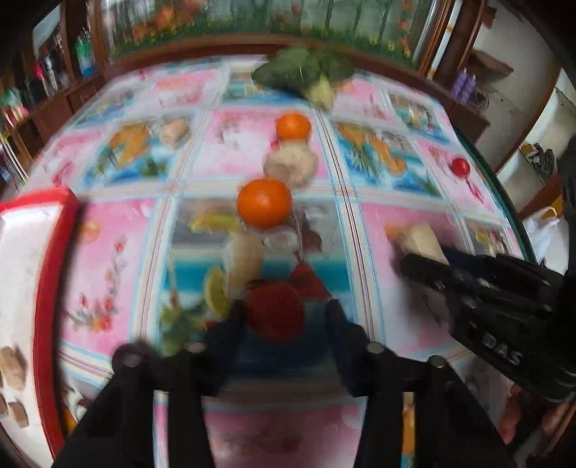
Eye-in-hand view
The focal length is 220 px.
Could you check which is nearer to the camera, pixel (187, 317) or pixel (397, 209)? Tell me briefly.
Pixel (187, 317), I think.
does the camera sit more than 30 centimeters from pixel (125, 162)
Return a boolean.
false
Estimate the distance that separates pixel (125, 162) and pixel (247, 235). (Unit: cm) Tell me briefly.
Best guess: 16.3 centimeters.
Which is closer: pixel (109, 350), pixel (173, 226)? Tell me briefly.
Pixel (109, 350) is in front.
